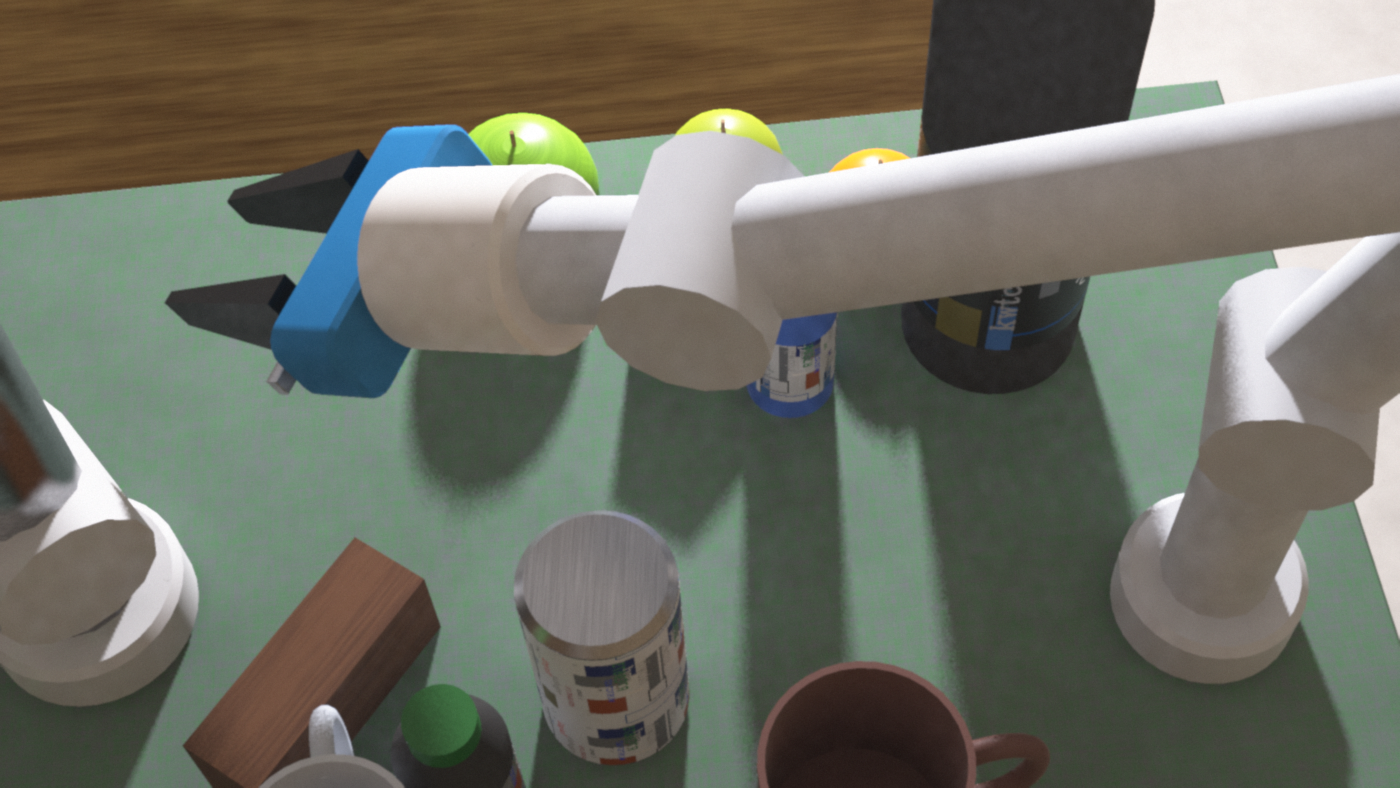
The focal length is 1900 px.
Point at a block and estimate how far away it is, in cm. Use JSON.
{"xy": [318, 668], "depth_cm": 81.4}
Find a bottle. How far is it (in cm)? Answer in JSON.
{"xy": [453, 743], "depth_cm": 73.8}
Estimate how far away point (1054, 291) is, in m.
0.867
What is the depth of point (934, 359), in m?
0.930
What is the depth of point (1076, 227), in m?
0.603
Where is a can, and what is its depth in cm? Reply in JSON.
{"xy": [605, 635], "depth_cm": 73.9}
